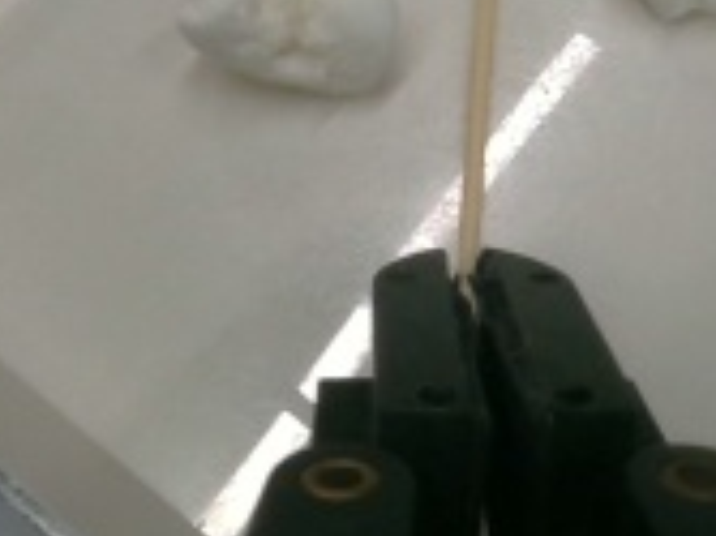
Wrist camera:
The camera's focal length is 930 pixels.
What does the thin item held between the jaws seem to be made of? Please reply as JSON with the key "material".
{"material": "wood"}
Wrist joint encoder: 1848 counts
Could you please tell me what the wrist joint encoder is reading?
The wrist joint encoder is reading 1848 counts.
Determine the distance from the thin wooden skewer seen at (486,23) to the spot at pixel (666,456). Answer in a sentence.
The spot at pixel (666,456) lies at a distance from the thin wooden skewer seen at (486,23) of about 7.7cm.
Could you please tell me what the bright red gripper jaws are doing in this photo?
They're black, and holding a thin stick.
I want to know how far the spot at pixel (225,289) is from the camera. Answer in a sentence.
The spot at pixel (225,289) sits 11.8cm from the camera.
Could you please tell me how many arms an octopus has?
Eight arms
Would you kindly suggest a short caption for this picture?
Gripper holding a thin stick
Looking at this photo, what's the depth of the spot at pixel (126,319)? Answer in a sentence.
The camera is separated from the spot at pixel (126,319) by 11.7cm.
